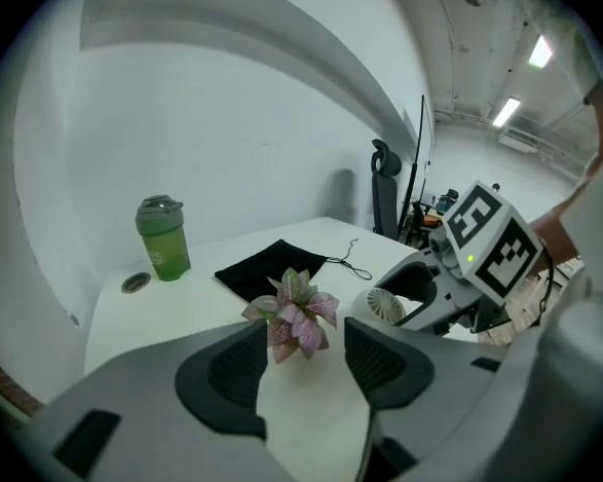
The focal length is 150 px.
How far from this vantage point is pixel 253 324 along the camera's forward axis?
0.275 ft

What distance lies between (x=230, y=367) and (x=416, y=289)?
0.24 meters

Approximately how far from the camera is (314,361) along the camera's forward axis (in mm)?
156

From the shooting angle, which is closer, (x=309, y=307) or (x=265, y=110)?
(x=309, y=307)

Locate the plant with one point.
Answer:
(292, 313)

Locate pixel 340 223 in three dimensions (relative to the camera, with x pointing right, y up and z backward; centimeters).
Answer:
(16.9, 7.7, -65.9)

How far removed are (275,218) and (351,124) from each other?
0.71 m

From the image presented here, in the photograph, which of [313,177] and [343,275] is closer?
[343,275]

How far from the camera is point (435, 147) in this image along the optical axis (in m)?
3.15

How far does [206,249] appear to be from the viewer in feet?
1.25

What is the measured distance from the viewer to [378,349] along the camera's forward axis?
6.0 cm

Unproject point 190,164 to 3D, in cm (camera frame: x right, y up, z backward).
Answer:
(-30.7, 21.1, -35.4)

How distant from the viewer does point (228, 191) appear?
1.515 ft

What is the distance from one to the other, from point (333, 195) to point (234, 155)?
22.82 inches

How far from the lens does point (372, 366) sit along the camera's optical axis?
0.202 feet

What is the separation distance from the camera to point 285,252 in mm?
371

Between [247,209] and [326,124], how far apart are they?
0.55 metres

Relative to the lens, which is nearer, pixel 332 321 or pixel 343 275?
pixel 332 321
